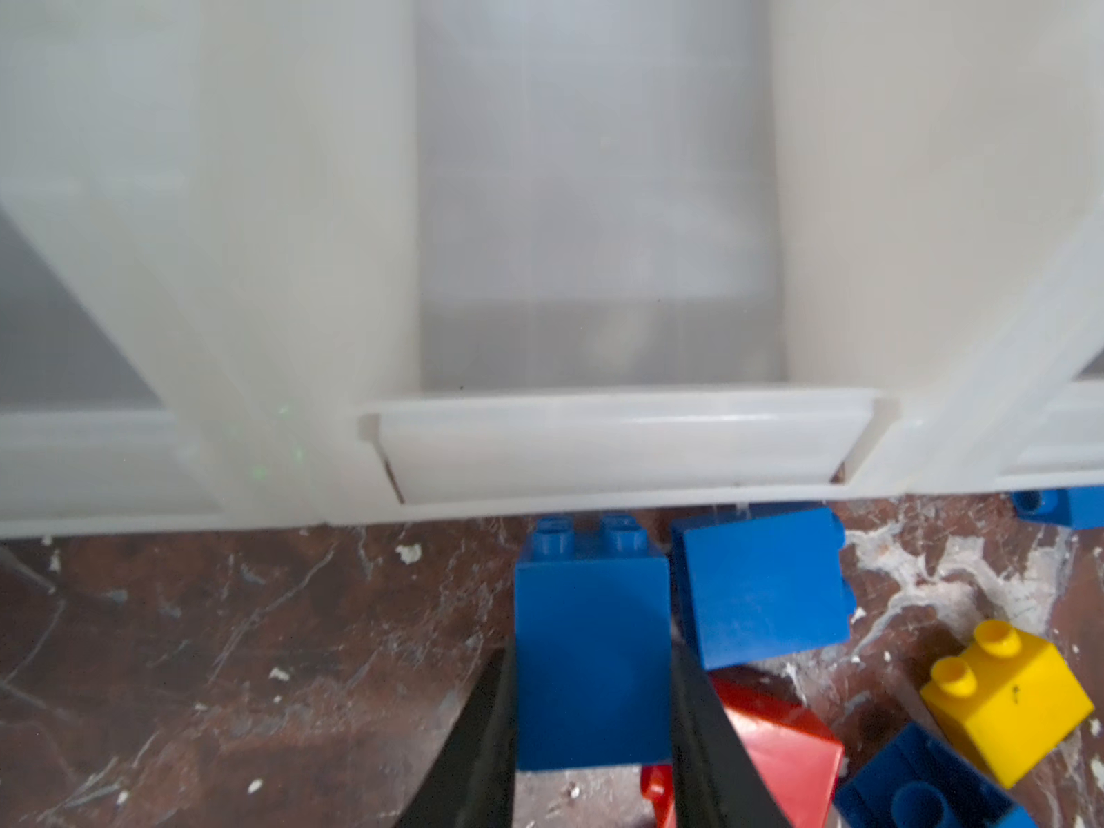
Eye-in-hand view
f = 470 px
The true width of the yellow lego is 4 cm.
